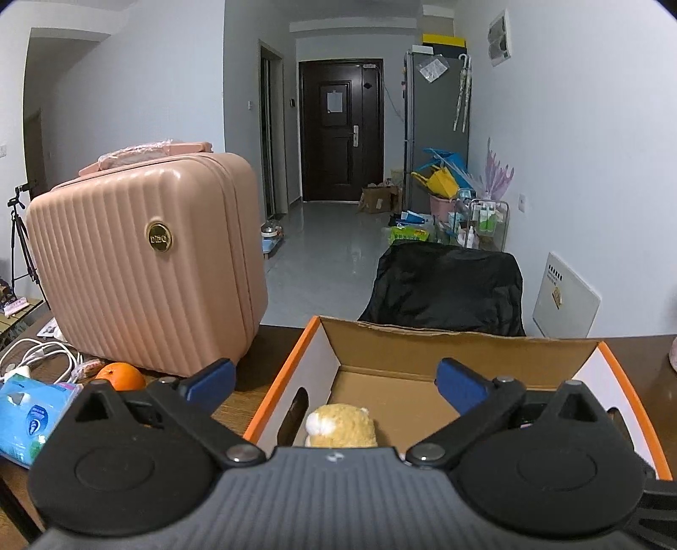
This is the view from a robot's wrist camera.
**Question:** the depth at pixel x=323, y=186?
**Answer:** 455 centimeters

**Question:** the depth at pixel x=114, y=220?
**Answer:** 24 centimeters

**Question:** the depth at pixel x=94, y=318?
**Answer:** 30 centimeters

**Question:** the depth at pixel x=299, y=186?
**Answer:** 456 centimeters

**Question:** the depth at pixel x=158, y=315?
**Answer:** 28 centimeters

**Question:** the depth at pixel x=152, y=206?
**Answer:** 23 centimeters

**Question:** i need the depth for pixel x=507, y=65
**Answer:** 137 centimeters

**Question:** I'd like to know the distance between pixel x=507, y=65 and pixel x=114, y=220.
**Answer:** 210 centimeters

